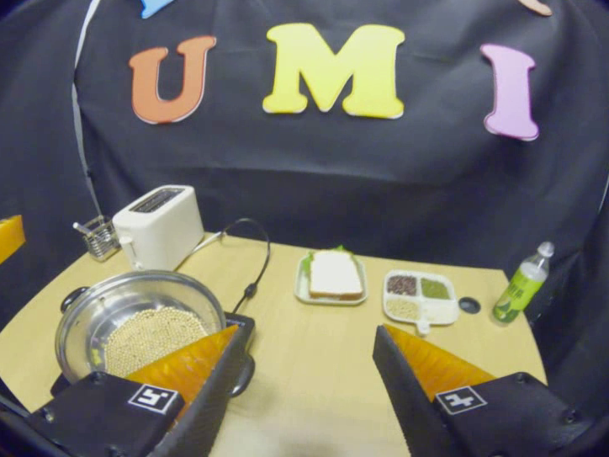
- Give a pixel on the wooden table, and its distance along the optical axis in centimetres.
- (495, 348), 37.6 cm
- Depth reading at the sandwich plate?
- ~54.9 cm
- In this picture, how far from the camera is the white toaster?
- ~50.3 cm
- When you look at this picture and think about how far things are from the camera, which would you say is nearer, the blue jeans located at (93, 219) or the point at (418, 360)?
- Not in frame
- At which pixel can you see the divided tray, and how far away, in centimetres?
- (420, 297), 51.5 cm
